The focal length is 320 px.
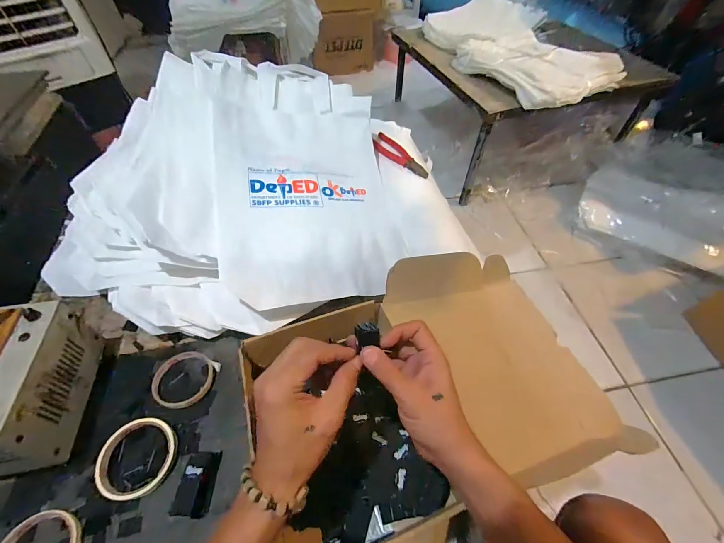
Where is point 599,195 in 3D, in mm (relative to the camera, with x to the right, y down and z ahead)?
(981, -314, 1324)

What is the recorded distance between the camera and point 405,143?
784mm

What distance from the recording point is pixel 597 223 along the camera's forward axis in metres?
1.127

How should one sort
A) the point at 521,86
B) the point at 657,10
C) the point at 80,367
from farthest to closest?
the point at 657,10 > the point at 521,86 > the point at 80,367

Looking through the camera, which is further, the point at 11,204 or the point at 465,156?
the point at 465,156

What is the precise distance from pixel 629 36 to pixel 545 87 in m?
1.011

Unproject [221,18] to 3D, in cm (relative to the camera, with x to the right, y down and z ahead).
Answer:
(-54.7, -98.4, 124.7)

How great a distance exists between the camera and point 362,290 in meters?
0.521

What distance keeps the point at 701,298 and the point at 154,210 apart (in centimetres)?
148.2

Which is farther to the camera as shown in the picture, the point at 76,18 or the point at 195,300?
the point at 76,18

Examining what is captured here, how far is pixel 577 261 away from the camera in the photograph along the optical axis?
3.395 feet

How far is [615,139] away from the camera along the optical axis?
128.9 centimetres

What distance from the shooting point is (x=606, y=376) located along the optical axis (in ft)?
2.854

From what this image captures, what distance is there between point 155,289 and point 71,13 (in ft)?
3.901

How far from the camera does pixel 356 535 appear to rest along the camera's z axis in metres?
0.361

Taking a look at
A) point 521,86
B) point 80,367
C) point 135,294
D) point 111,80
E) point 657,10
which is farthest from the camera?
point 657,10

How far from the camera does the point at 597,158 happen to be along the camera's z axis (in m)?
1.173

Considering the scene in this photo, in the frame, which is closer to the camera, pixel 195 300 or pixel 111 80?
pixel 195 300

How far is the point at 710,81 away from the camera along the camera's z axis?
3.962 feet

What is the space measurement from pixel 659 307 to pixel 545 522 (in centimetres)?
107.9

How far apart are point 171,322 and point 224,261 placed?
12.5 cm

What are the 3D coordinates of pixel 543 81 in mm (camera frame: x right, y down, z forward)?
(523, -548, 922)

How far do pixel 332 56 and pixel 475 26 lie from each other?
1025 mm
